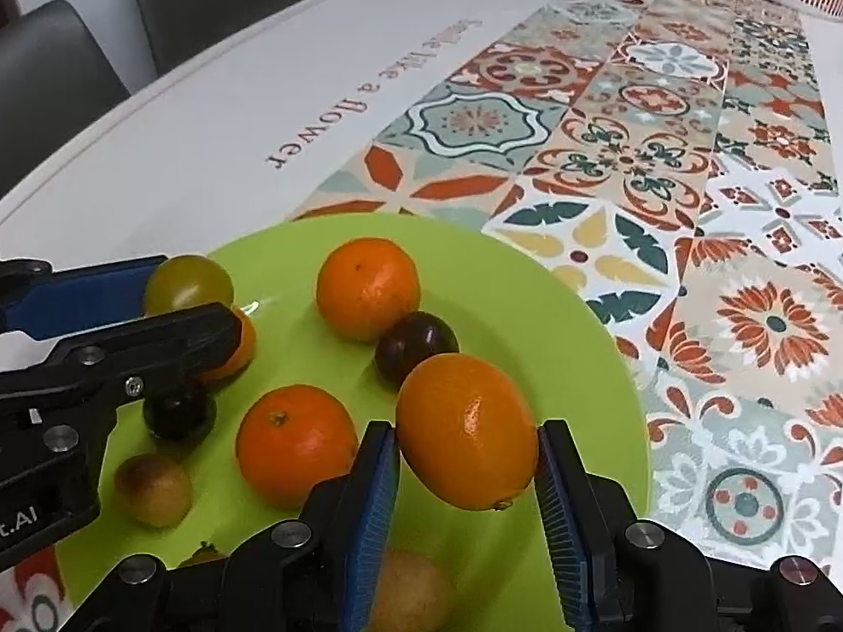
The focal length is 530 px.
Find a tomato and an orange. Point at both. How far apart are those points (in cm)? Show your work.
Tomato: at (188, 283), depth: about 13.7 cm
Orange: at (465, 430), depth: about 10.6 cm
Offset in the image plane: about 8.6 cm
Depth offset = 13.7 - 10.6 = 3.1 cm
Total distance = sqrt(offset in the image plane^2 + depth offset^2) = sqrt(8.6^2 + 3.1^2) = 9.1 cm
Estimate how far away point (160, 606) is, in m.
0.057
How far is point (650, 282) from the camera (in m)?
0.230
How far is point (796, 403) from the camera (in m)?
0.183
